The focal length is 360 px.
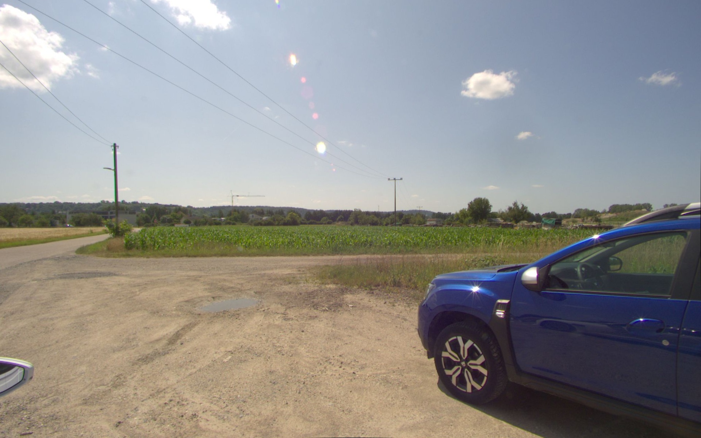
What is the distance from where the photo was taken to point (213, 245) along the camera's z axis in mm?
19074

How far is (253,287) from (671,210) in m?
7.97

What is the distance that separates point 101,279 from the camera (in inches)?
386

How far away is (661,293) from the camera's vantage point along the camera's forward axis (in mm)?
3409

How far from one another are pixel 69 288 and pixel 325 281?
597 cm

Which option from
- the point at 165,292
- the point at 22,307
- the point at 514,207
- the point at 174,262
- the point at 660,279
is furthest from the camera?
the point at 514,207

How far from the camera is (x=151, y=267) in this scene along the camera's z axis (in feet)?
40.7

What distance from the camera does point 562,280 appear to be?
9.71ft

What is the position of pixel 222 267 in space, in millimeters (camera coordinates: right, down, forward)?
(-4411, 1384, 12291)

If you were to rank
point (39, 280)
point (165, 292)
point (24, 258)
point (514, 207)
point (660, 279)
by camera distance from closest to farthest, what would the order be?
1. point (660, 279)
2. point (165, 292)
3. point (39, 280)
4. point (24, 258)
5. point (514, 207)

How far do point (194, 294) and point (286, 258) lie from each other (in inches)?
281

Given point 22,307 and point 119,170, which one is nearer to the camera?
point 22,307

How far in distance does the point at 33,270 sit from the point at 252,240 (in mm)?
10345

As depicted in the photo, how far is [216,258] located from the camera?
15.0 meters

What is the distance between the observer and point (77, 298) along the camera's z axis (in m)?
7.39

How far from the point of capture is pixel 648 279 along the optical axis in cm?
342

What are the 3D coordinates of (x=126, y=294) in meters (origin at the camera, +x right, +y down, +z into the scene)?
(-4.86, 1.43, 7.75)

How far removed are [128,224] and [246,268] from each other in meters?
26.1

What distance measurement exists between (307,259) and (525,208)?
7629 centimetres

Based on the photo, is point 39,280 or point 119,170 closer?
point 39,280

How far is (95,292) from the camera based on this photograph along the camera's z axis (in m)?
7.91

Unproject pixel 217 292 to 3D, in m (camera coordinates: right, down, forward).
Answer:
(-3.04, 1.47, 8.18)

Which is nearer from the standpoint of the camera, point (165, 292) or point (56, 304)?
point (56, 304)
